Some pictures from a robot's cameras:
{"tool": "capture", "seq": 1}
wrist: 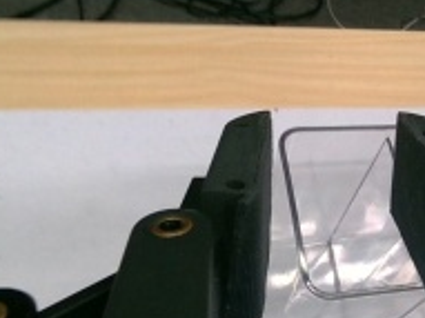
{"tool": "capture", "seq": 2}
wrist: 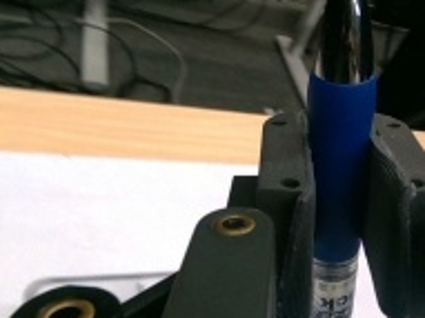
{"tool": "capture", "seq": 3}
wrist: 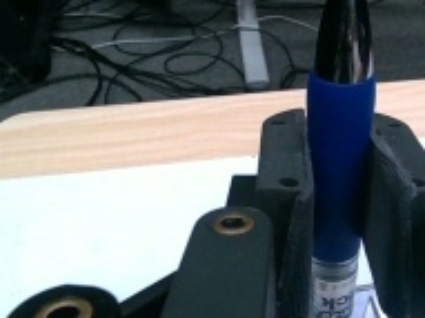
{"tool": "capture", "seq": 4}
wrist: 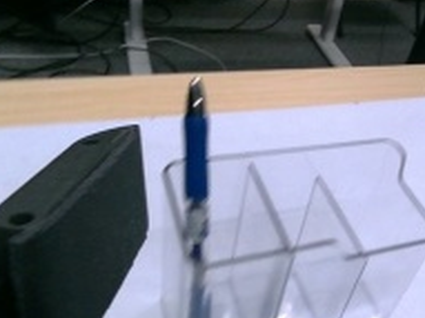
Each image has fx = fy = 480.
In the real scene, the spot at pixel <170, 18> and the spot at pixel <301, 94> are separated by 1489 millimetres, point to point.
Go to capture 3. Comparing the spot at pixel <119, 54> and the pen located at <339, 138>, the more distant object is the spot at pixel <119, 54>.
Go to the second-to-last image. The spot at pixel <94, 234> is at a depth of 315 millimetres.
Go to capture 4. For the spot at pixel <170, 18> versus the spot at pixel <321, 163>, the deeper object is the spot at pixel <170, 18>.
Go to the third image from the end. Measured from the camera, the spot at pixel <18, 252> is 322 millimetres away.
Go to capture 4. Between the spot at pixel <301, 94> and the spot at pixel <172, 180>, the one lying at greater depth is the spot at pixel <301, 94>.
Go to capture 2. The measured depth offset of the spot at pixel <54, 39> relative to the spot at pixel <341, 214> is 1445 millimetres.
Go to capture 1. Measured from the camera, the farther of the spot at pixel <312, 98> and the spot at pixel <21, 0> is the spot at pixel <21, 0>.
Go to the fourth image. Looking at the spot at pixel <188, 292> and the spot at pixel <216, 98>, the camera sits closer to the spot at pixel <188, 292>.
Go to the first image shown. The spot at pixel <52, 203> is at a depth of 262 millimetres.
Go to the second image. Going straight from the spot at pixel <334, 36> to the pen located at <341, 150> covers 22 millimetres.
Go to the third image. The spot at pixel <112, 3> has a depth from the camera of 1786 millimetres.
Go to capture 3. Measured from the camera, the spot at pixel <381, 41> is 1526 millimetres away.
